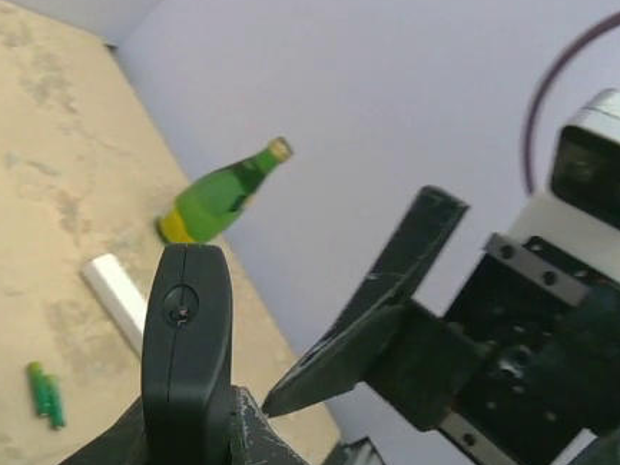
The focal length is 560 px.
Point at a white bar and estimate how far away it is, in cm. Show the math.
Location: (115, 299)
Endpoints: (108, 313), (139, 292)
Size in the image = sqrt((139 - 108)**2 + (313 - 292)**2) = 37 px
Physical size ~ 3.7 cm
Depth = focal length * physical size / size in the image = 560 * 3.7 / 37 = 56.0 cm
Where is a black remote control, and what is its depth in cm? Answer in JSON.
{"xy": [186, 371], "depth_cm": 8.3}
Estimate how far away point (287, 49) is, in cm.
78.0
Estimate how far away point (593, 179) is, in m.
0.213
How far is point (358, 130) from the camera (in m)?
0.752
